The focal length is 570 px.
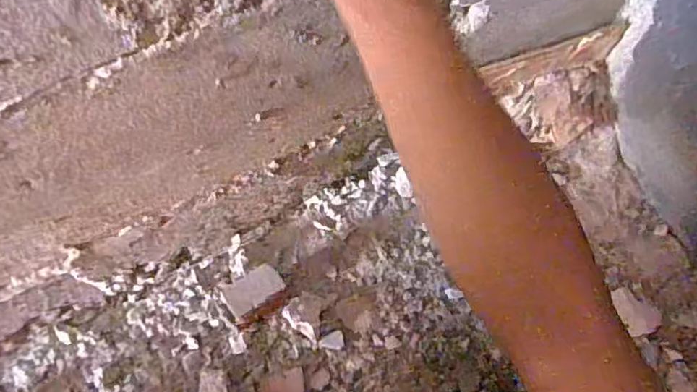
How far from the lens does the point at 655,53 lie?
1.856ft

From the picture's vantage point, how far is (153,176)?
1.663 ft

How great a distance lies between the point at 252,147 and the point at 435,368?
12.65 inches

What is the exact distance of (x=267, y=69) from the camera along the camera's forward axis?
1.488 feet

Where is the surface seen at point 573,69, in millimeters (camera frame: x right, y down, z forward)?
(256, -143, 633)

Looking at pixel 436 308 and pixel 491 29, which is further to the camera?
pixel 436 308

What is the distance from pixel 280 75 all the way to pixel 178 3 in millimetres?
118

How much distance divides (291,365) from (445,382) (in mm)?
178

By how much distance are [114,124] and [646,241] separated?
0.59 metres

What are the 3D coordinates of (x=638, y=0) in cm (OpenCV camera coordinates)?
(29.1, -19.6, 55.6)

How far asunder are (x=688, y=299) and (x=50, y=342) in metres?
0.73

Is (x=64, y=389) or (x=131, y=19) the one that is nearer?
(x=131, y=19)

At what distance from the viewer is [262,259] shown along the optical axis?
2.317ft

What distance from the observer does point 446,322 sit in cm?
65.0

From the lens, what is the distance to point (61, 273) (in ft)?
1.86

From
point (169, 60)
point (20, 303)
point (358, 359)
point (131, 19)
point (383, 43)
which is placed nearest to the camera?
point (383, 43)

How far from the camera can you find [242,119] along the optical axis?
49.6 cm

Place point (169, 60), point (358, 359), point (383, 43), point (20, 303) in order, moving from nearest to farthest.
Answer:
1. point (383, 43)
2. point (169, 60)
3. point (20, 303)
4. point (358, 359)

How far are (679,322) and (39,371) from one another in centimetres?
72.7

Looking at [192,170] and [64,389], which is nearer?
[192,170]

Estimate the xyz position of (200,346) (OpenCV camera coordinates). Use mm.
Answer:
(-167, 174, 681)

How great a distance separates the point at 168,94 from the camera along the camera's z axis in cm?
43.1

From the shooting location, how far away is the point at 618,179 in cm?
68.9
